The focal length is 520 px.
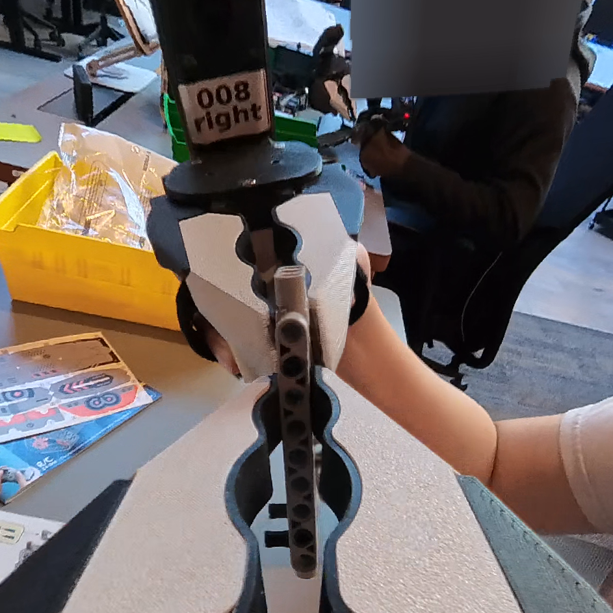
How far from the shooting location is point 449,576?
6.9 centimetres

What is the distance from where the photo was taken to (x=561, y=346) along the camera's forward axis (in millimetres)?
2402

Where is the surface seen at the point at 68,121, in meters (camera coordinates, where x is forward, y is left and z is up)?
(1.105, 0.454, 0.329)

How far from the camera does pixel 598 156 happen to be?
1295 mm

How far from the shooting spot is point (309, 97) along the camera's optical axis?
4.421 ft

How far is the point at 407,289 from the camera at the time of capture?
1.339 m

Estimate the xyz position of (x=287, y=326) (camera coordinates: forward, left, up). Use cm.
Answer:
(12.6, 0.4, -0.6)

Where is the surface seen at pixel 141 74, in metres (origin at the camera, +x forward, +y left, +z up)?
(1.485, 0.415, 0.550)

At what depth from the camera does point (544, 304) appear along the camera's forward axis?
2.749 m

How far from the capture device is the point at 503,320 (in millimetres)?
1338

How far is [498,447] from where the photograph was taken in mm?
423

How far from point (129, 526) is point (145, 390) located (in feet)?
1.595

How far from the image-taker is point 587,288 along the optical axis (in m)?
3.072
